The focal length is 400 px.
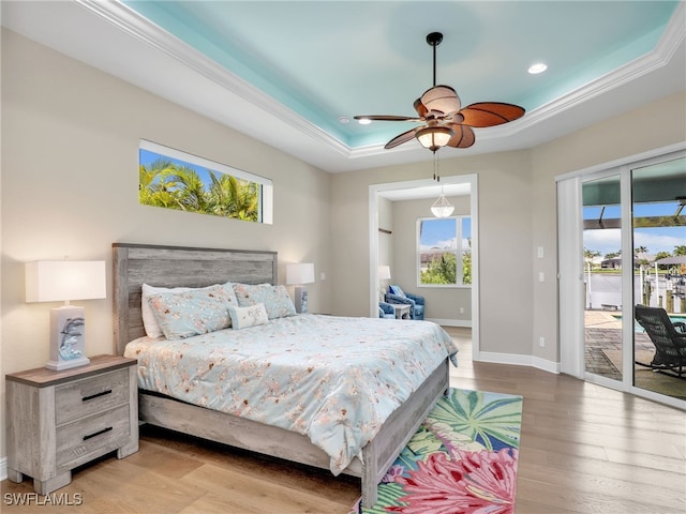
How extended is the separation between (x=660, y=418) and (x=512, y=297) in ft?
6.64

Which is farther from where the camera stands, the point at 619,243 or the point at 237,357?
the point at 619,243

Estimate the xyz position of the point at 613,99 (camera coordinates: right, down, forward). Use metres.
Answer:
(2.33, -1.36, 3.43)

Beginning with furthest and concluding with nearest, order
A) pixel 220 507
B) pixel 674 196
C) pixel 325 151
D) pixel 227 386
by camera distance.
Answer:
pixel 325 151, pixel 674 196, pixel 227 386, pixel 220 507

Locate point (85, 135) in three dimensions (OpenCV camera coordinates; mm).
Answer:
(-1827, -862, 2816)

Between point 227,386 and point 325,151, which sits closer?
point 227,386

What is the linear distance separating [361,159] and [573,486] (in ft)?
13.7

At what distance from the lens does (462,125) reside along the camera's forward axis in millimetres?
3053

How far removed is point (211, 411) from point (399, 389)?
3.92 ft

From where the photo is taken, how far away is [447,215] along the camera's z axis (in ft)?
22.7

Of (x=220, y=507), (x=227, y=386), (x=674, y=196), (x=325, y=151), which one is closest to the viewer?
(x=220, y=507)

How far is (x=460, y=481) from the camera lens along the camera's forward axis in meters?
2.28

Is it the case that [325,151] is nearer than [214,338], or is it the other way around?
[214,338]

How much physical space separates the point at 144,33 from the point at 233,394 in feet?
7.63

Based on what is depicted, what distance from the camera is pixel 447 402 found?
3.56 m

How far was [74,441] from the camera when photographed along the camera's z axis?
7.50 feet

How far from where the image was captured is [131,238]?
3.13m

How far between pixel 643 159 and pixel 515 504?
10.7ft

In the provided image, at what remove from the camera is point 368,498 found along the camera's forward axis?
204 cm

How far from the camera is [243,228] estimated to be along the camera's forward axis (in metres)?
4.34

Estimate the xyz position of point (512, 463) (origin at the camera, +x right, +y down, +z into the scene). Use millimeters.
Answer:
(1060, 1288, 2480)

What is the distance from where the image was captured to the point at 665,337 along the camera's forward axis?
359 cm

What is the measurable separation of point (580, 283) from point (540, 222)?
0.86 metres
